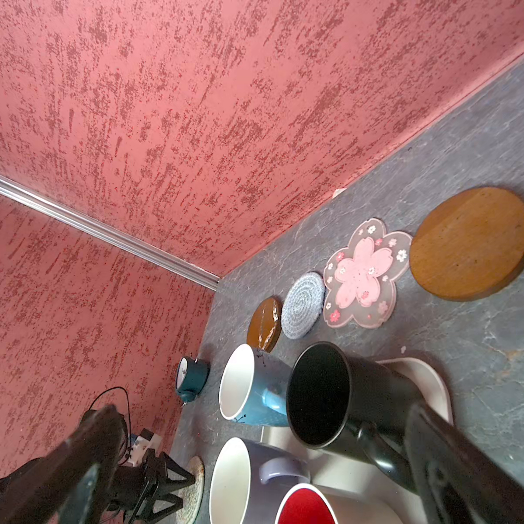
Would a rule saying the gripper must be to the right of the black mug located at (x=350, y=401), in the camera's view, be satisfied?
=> No.
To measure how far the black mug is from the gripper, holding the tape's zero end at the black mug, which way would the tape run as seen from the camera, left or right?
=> Left.
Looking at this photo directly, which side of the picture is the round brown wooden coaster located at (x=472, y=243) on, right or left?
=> Right.
